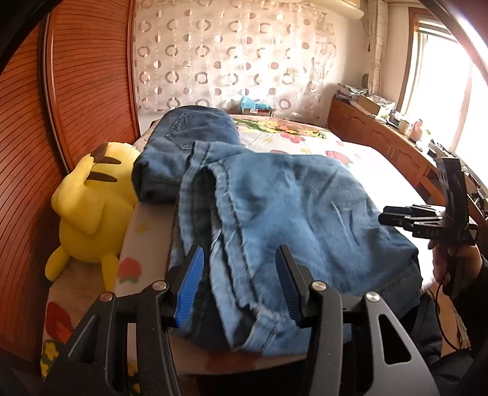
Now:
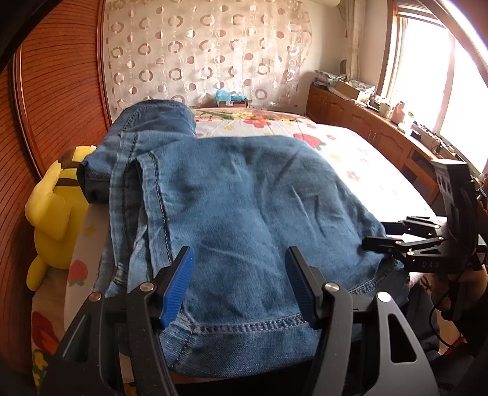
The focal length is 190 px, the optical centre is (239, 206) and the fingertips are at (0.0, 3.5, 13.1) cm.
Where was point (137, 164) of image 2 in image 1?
[207, 172]
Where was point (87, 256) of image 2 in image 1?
[141, 254]
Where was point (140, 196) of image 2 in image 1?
[209, 202]
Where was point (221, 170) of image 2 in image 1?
[278, 183]
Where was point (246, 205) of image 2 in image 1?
[297, 215]
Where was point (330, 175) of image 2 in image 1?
[361, 193]
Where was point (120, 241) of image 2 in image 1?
[191, 242]
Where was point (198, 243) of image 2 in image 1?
[263, 246]
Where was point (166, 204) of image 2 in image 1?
[237, 211]
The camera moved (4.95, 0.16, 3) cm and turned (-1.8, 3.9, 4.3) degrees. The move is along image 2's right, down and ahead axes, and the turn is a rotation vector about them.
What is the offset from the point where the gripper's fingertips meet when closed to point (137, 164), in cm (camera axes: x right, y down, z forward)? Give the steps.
In image 1: (207, 172)
Lens distortion: too large to triangulate
Depth by eye ≈ 16.1 cm
Right of the camera ≈ -9.8 cm
Down from the camera ≈ -4.0 cm
Offset = (right, down, depth) - fingertips = (-9.8, -4.0, 16.1) - (0.0, 3.5, 13.1) = (-9.8, -7.5, 3.0) cm
Between the fingers? no
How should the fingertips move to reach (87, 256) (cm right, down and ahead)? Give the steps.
In image 1: (141, 254)
Lens distortion: too large to triangulate
Depth by eye ≈ 16.0 cm
Right of the camera ≈ -17.4 cm
Down from the camera ≈ 5.8 cm
Offset = (right, down, depth) - fingertips = (-17.4, 5.8, 16.0) - (0.0, 3.5, 13.1) = (-17.4, 2.3, 2.9) cm
Between the fingers? no
